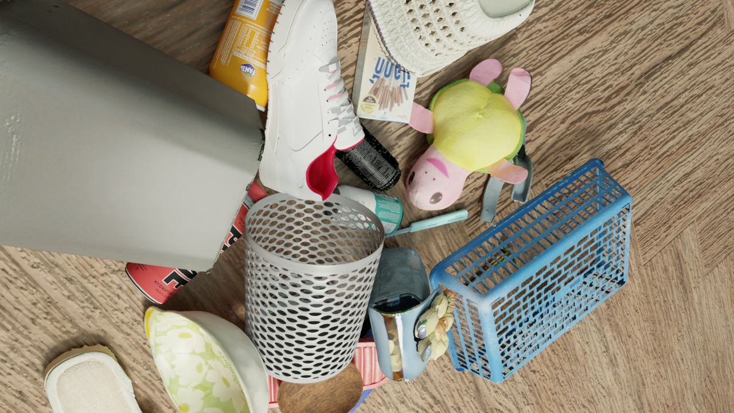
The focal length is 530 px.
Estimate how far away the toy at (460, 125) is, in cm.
73.5
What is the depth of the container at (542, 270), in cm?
85.2
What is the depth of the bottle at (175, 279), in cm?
62.1
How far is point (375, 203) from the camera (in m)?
0.686
